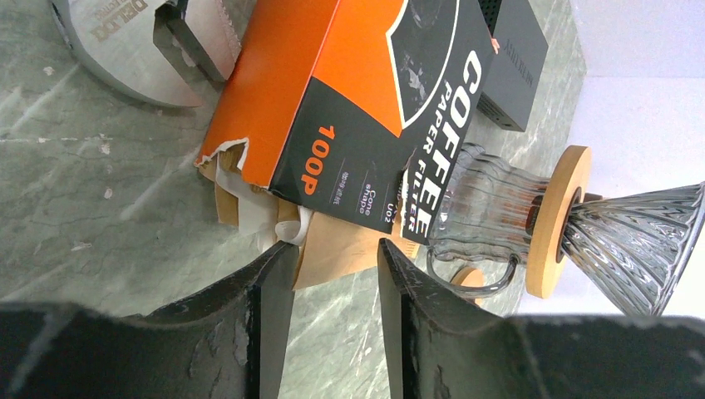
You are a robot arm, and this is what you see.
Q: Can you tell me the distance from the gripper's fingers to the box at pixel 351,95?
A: Roughly 60 mm
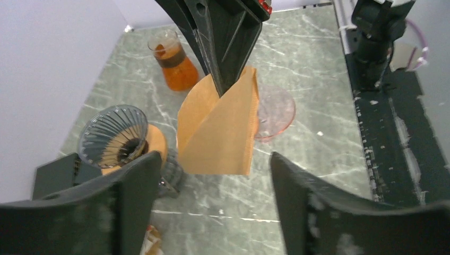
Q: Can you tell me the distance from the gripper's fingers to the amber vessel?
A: Roughly 450 mm
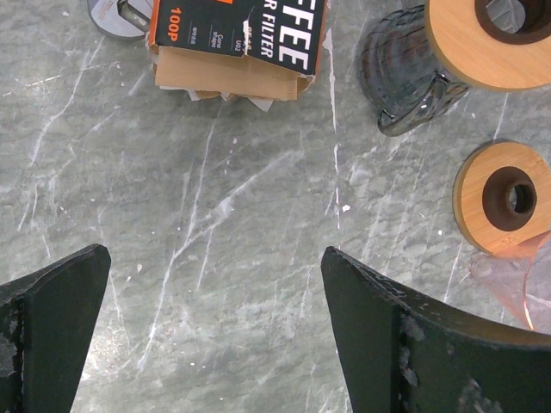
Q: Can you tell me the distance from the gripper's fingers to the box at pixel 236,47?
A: Roughly 195 mm
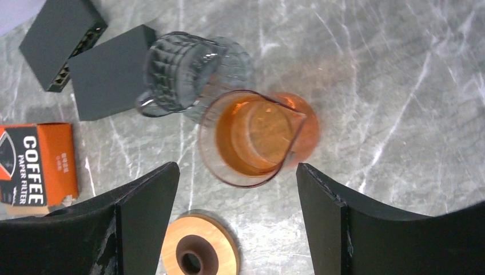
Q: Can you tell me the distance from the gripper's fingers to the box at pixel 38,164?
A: Roughly 407 mm
